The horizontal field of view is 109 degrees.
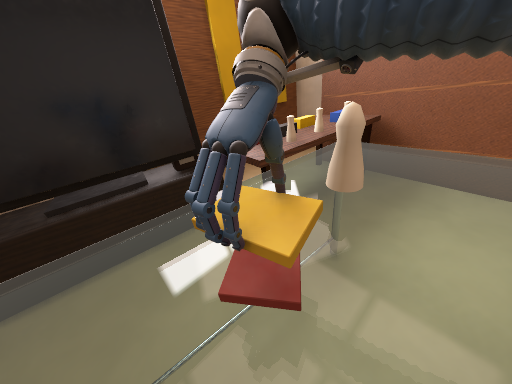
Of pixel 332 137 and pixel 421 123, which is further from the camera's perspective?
pixel 421 123

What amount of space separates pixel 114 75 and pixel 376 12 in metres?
1.463

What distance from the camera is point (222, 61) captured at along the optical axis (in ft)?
7.573

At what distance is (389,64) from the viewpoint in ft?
5.596

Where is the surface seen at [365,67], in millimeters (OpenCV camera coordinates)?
(1121, -1274, 1864)

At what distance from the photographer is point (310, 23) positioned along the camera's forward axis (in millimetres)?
173

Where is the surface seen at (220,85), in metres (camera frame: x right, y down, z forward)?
(-0.478, -1.435, 2.454)

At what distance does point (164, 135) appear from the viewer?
1.358 meters

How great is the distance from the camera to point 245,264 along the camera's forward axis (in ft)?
1.007

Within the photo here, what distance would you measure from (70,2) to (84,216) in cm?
116.2

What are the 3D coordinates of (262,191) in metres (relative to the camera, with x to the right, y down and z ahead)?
(0.011, -0.001, 0.295)

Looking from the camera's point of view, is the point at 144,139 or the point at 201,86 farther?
the point at 201,86

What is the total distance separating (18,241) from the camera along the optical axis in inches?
41.01

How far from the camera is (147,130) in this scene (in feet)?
4.221

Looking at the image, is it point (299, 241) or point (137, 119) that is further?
point (137, 119)

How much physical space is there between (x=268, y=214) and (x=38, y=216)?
174.3cm

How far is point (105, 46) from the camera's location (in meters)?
1.042

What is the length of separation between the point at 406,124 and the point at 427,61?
0.502m

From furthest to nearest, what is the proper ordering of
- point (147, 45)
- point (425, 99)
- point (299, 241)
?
point (425, 99)
point (147, 45)
point (299, 241)

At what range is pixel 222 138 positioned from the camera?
17.2cm

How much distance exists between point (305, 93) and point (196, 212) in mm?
3519

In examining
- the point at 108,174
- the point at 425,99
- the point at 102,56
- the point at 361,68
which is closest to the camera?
the point at 102,56

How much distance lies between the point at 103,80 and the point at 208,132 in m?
1.375
